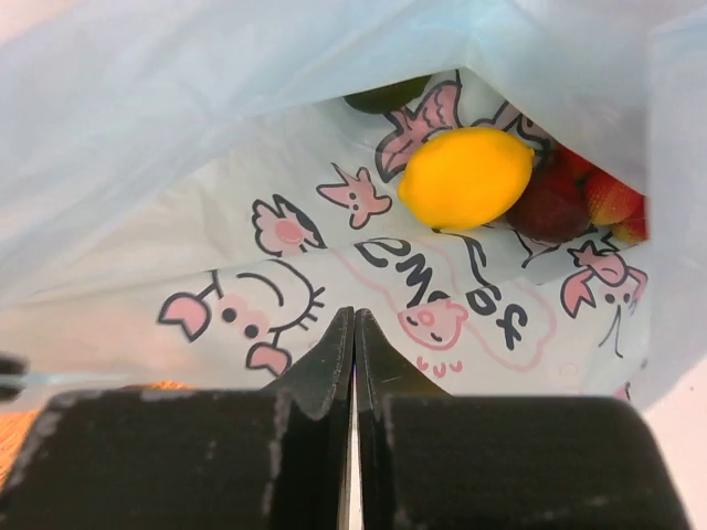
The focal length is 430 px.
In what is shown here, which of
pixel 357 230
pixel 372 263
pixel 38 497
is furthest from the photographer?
pixel 357 230

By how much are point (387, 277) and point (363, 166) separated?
0.112 meters

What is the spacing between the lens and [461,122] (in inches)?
12.72

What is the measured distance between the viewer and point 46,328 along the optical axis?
21.5 centimetres

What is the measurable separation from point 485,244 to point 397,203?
0.071 m

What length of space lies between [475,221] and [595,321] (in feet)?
0.310

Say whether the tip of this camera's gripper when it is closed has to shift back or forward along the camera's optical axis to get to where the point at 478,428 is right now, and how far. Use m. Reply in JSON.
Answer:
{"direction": "back", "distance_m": 0.116}

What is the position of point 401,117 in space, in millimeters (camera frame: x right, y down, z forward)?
(32, -113, 323)

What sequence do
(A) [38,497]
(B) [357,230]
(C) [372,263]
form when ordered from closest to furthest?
1. (A) [38,497]
2. (C) [372,263]
3. (B) [357,230]

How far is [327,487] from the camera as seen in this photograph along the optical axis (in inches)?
2.38

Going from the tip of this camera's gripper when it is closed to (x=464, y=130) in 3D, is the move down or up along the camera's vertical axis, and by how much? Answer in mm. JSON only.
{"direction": "up", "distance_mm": 107}

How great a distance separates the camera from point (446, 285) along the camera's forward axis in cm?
26.1

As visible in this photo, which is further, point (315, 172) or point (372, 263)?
point (315, 172)

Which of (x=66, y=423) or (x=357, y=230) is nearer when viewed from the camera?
(x=66, y=423)

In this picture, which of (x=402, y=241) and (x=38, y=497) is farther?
(x=402, y=241)

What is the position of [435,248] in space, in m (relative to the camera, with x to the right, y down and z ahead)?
(0.048, -0.012, 0.272)

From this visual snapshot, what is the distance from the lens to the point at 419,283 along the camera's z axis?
255 millimetres

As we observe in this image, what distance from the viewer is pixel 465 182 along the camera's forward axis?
0.899 ft

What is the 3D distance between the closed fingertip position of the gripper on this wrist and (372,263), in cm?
10.2

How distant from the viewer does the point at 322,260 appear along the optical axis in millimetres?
239

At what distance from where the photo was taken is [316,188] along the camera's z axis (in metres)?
0.318

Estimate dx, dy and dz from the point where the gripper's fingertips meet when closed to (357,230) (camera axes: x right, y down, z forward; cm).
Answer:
(0.0, -4.4, 16.7)

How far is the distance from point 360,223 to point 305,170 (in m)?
0.057

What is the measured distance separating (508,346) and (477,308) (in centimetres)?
2.7

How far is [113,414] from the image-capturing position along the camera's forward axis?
0.034 m

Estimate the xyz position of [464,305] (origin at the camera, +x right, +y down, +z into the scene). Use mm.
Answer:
(62, 22, 255)
